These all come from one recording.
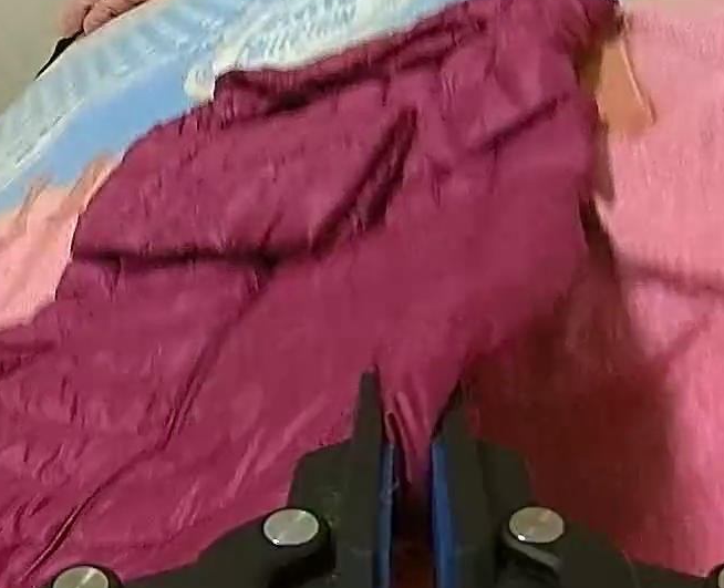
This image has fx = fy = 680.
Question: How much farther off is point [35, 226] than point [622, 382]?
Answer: Depth difference is 48.6 cm.

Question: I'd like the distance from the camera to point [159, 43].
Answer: Estimated at 110.2 cm.

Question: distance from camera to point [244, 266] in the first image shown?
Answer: The depth is 36.7 cm.

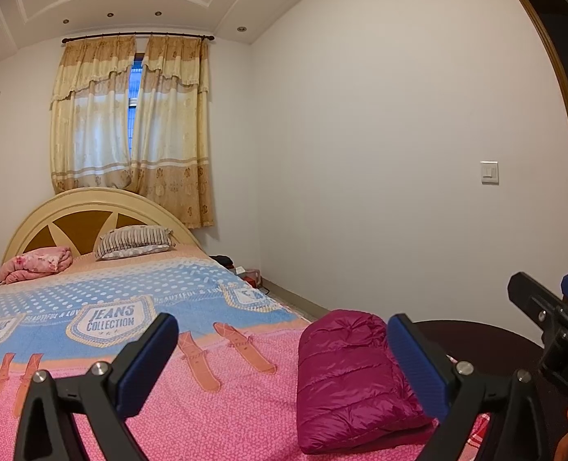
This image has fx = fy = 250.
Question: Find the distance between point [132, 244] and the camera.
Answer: Roughly 153.9 cm.

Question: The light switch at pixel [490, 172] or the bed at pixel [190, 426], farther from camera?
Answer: The light switch is further away.

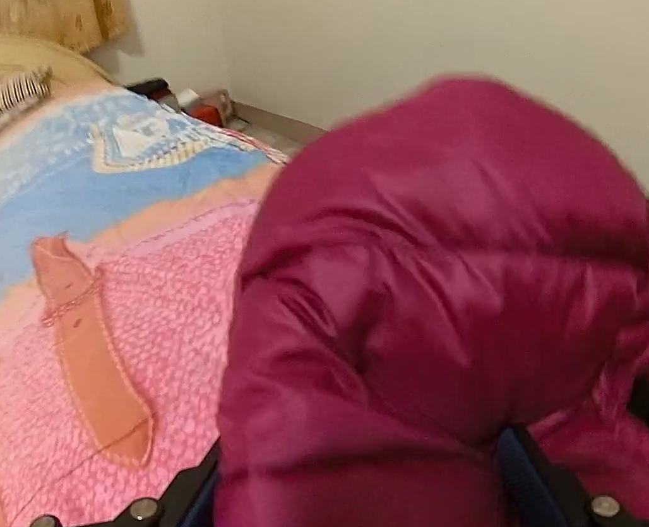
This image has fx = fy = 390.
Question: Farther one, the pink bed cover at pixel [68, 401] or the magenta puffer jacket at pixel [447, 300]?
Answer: Probably the pink bed cover.

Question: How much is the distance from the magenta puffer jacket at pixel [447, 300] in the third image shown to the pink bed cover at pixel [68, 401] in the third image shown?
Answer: My estimate is 21.0 cm.

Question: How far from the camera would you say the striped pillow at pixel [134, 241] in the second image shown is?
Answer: It's 155.9 cm away.

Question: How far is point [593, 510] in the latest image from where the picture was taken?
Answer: Looks like 5.3 cm.

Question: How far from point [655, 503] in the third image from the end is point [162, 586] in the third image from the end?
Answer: About 18.0 cm apart.

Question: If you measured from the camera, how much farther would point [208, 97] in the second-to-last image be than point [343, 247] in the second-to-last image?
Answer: Roughly 47.7 cm farther from the camera.

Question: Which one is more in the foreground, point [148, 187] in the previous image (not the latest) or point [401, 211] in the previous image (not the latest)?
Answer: It's point [401, 211] in the previous image (not the latest).

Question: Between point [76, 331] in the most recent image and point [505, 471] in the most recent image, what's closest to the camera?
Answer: Going with point [505, 471] in the most recent image.

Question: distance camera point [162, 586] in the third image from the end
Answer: Maybe 7.6 cm.

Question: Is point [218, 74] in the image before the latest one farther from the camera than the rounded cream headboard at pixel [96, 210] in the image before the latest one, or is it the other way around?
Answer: The more distant is point [218, 74] in the image before the latest one.

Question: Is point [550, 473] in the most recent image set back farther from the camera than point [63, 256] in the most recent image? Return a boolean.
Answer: False

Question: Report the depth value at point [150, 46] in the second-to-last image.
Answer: Roughly 162.7 cm.

